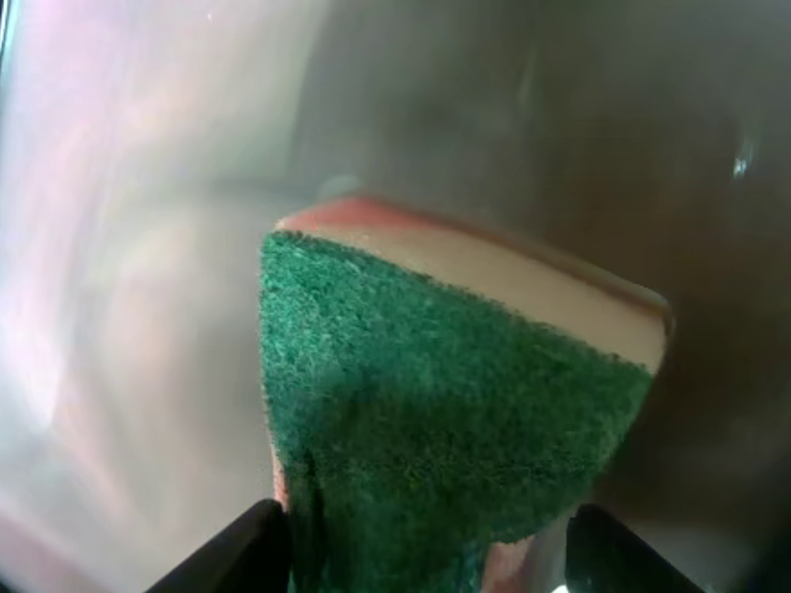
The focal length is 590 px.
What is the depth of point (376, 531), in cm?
8.2
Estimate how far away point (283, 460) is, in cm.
8.6
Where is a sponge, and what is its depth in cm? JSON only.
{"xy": [446, 414], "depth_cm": 7.5}
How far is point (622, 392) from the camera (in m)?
0.07
